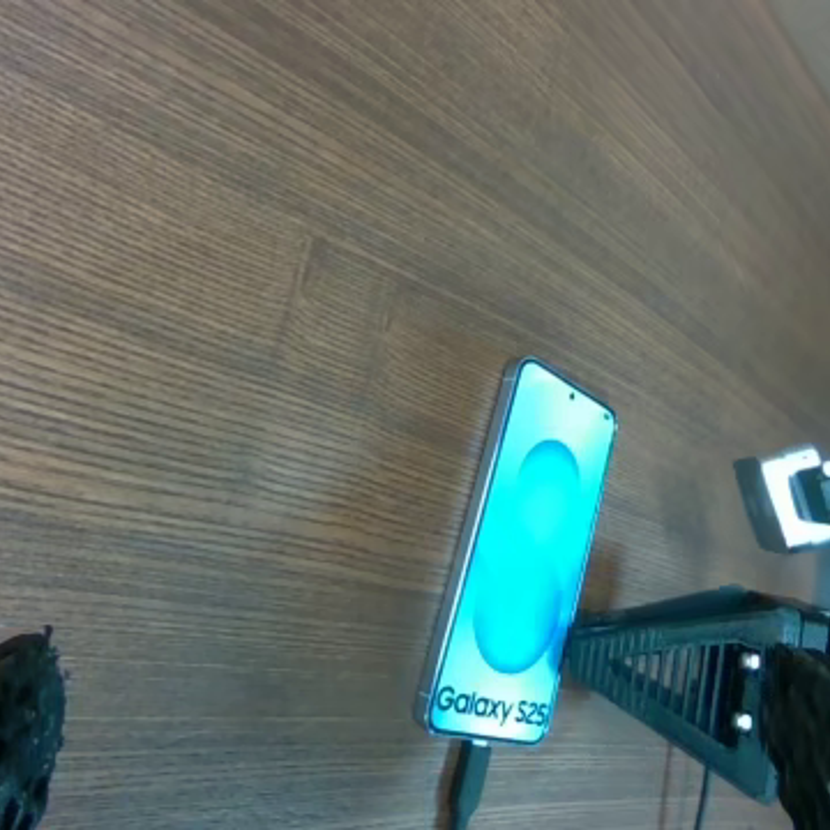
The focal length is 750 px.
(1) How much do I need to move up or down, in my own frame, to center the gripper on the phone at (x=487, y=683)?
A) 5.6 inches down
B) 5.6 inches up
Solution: A
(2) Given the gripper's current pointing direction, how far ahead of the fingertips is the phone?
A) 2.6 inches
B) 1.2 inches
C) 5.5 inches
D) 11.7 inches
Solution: C
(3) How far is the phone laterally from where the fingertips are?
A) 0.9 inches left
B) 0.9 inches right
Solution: B
